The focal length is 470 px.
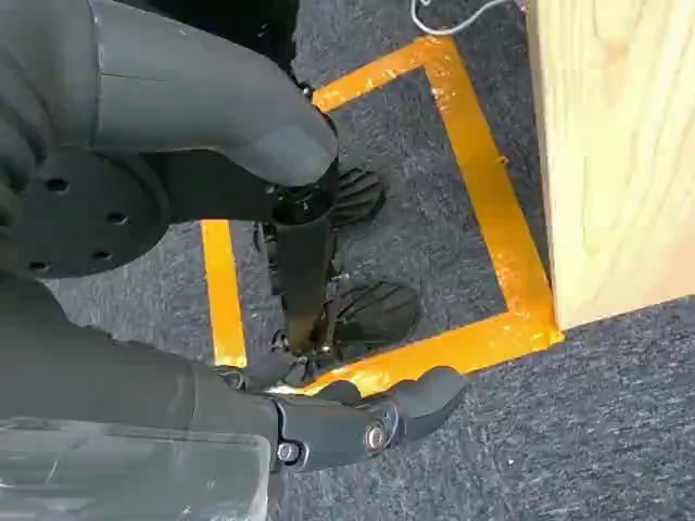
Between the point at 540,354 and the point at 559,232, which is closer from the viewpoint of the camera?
the point at 559,232

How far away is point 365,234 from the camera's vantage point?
2.412ft

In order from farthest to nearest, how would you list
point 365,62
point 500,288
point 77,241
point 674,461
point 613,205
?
1. point 365,62
2. point 500,288
3. point 674,461
4. point 613,205
5. point 77,241

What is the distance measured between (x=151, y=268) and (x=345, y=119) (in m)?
0.457

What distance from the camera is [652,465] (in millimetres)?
511

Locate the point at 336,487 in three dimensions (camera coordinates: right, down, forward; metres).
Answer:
(-0.016, 0.305, 0.625)

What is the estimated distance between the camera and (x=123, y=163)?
0.719ft

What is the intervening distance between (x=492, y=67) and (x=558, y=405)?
1.710 feet

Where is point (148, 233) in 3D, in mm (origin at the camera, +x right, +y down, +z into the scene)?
(-109, -15, 256)

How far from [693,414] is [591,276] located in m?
0.245

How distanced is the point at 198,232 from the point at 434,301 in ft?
1.529

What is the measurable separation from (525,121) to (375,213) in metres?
0.261

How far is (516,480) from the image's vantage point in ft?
1.809

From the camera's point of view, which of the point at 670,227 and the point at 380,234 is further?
the point at 380,234

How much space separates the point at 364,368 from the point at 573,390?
26.8 centimetres

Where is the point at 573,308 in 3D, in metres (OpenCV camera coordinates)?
(0.244, 0.052, 0.510)

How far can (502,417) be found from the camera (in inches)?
22.83

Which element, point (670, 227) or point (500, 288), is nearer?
point (670, 227)

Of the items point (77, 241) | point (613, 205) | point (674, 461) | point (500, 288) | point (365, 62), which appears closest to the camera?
point (77, 241)

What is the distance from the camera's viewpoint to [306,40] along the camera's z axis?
0.939 metres

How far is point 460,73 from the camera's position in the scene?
776mm

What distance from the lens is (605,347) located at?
56.5 cm

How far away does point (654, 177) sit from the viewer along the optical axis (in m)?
0.279
